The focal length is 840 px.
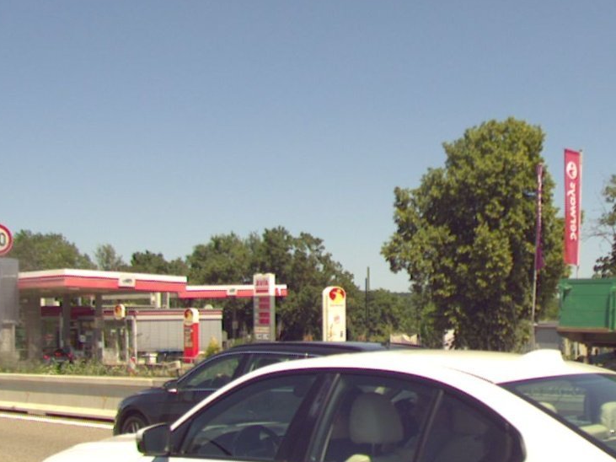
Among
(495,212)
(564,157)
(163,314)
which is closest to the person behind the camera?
(564,157)

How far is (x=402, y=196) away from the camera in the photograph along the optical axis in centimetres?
3745

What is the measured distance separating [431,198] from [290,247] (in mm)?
42830

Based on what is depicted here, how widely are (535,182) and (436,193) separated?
13.9 feet

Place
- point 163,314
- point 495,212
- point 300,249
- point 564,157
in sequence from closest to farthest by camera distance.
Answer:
point 564,157, point 495,212, point 163,314, point 300,249

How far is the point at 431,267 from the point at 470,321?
110 inches

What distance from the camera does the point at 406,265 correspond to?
36.2 meters

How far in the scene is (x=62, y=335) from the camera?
4923cm

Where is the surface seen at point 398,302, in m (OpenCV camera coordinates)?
(8.43, 6.39, 77.31)

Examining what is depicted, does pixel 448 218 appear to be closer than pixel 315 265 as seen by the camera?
Yes

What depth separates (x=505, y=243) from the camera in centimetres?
3288

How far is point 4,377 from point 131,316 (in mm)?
36433

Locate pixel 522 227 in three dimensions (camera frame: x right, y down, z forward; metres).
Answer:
(8.97, -0.16, 34.63)

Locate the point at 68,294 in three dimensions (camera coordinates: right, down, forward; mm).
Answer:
(-13669, 3644, 49456)

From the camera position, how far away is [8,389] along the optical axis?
18.3 meters

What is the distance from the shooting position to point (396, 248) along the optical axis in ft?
119

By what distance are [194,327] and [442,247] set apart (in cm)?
2180

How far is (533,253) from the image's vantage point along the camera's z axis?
3405cm

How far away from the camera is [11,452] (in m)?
11.5

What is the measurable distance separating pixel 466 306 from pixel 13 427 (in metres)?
22.7

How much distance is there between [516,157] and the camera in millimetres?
33993

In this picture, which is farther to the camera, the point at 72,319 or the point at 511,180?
the point at 72,319

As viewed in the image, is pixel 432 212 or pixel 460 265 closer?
pixel 460 265
